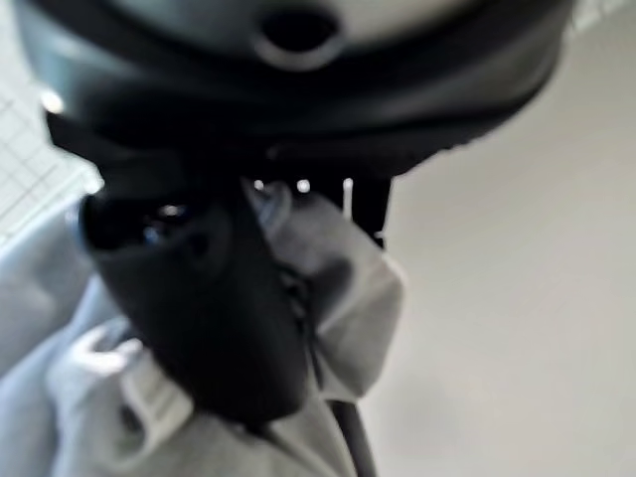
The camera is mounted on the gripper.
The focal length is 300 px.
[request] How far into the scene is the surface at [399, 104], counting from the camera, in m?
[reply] 0.053 m
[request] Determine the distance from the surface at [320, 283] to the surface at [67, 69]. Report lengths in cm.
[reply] 6.6 cm
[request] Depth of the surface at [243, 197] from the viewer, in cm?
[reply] 6.5 cm
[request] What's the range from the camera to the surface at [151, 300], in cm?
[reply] 6.2 cm
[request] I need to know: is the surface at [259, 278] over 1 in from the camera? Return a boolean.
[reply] true
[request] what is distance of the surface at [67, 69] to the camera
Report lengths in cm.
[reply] 4.6 cm
